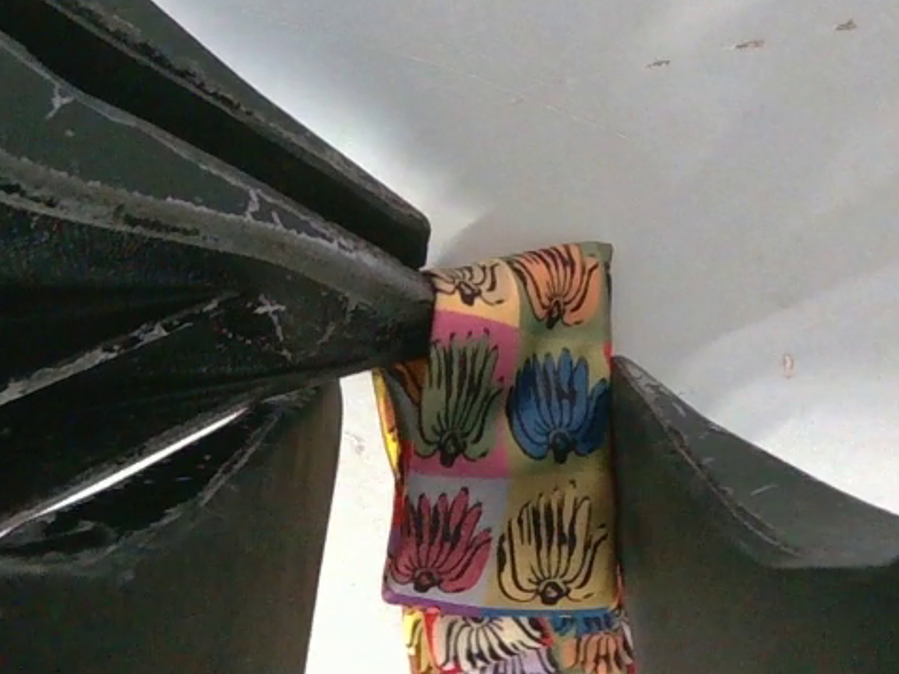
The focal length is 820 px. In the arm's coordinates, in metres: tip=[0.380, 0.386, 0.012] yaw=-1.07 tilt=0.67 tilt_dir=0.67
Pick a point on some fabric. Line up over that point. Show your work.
Fabric: pixel (503, 580)
Spot straight below the gripper: (463, 372)
Error right in the picture ≈ 0.010 m
Error up in the picture ≈ -0.023 m
Picture right, in the arm's axes = (cos(yaw), sin(yaw)) = (cos(-1.07), sin(-1.07)) = (0.480, -0.877)
Picture up, in the arm's axes = (-sin(yaw), cos(yaw)) = (0.877, 0.480)
Move = error right × picture right + error up × picture up = 0.010 × (0.480, -0.877) + (-0.023) × (0.877, 0.480) = (-0.015, -0.020) m
New position = tip + move = (0.380, 0.386) + (-0.015, -0.020) = (0.365, 0.366) m
Distance to move = √((-0.015)² + (-0.020)²) = 0.025 m
Already lined up (within 0.02 m)? 0.025 ≥ 0.02, so no
